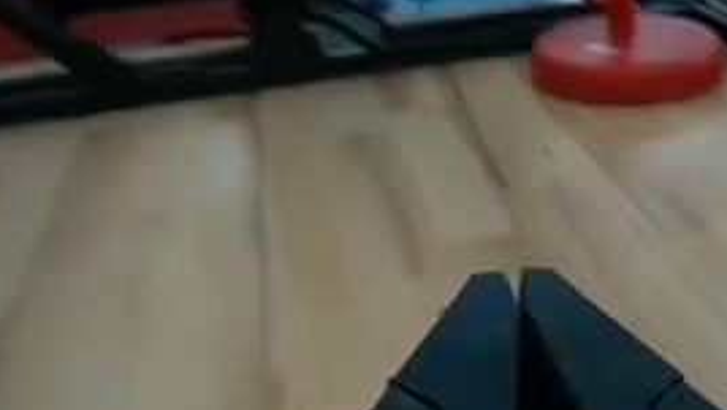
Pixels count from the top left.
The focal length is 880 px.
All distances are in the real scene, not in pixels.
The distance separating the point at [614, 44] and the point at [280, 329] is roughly 37.8 cm.
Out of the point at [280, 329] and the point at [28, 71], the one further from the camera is the point at [28, 71].
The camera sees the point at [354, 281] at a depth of 45.0 cm.
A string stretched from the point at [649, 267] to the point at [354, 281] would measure 14.6 cm.
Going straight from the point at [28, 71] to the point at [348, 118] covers 32.5 cm.
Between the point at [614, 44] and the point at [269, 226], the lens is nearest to the point at [269, 226].
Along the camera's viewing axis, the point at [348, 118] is 65.3 cm out.
